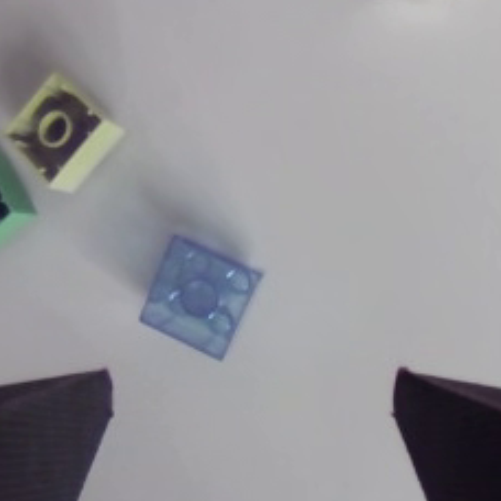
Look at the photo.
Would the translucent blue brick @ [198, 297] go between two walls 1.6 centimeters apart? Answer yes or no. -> no
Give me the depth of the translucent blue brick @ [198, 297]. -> That's 16.0 centimeters.
